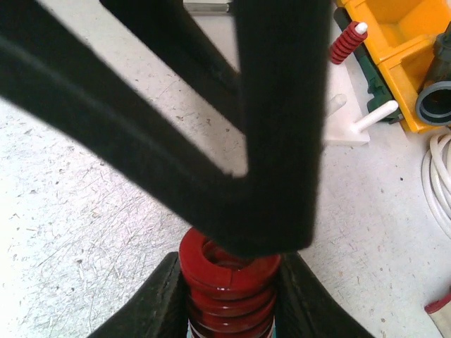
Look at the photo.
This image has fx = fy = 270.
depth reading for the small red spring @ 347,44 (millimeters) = 376
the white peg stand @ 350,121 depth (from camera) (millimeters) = 367
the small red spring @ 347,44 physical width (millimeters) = 27
